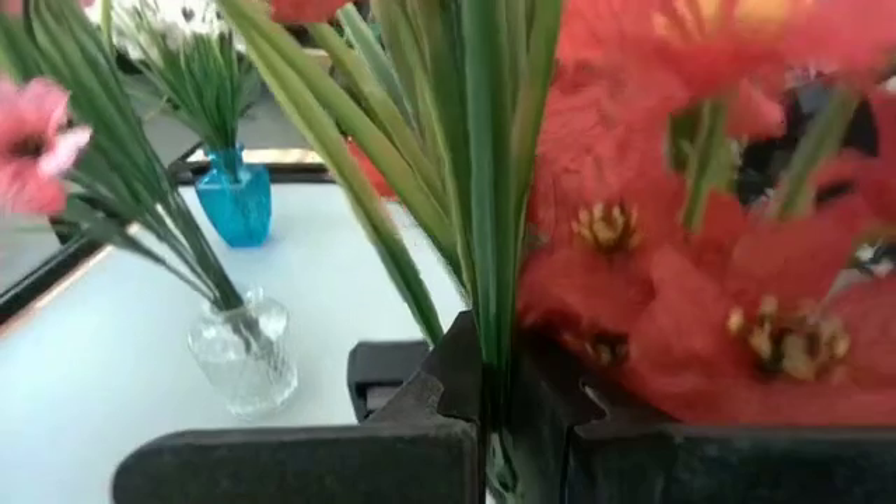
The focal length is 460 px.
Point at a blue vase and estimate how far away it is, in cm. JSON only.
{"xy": [234, 184], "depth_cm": 55.1}
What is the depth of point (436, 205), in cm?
9.4
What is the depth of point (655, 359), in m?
0.082
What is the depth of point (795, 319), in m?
0.078
